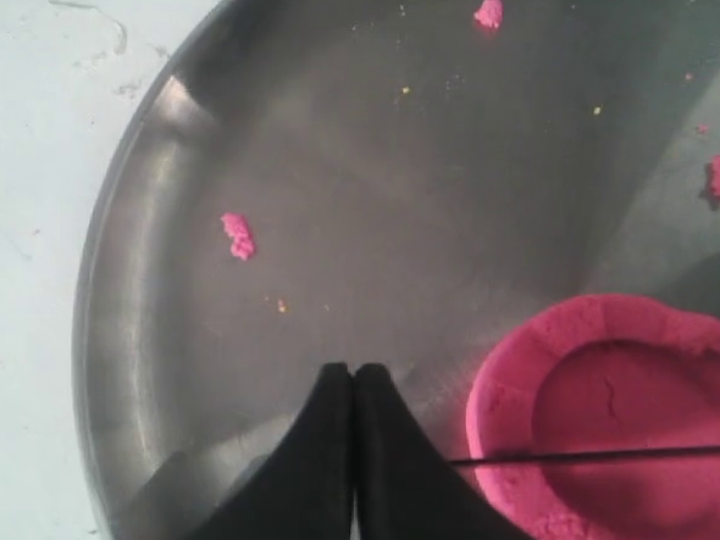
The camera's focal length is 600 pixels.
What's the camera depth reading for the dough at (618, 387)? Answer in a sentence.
The dough at (618, 387) sits about 13.6 cm away.
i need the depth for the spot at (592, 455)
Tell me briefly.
Looks like 13.3 cm.
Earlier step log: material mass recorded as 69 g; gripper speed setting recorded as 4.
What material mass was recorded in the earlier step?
The recorded material mass was 69 g.
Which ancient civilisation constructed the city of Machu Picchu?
The Inca civilisation
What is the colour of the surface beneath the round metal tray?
White
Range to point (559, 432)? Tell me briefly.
About 13.4 cm from the camera.
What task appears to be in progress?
The gripper appears to be working with a soft, mouldable material on a metal tray, possibly shaping or cutting it.
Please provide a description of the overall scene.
A round grey metal tray rests on a pale surface and holds a pink, ring-rimmed object at the lower right. Small pink pieces and tiny yellow crumbs are scattered across the tray. Dark gripper fingers extend into view from the bottom edge, and a thin dark rod or edge crosses the pink object.
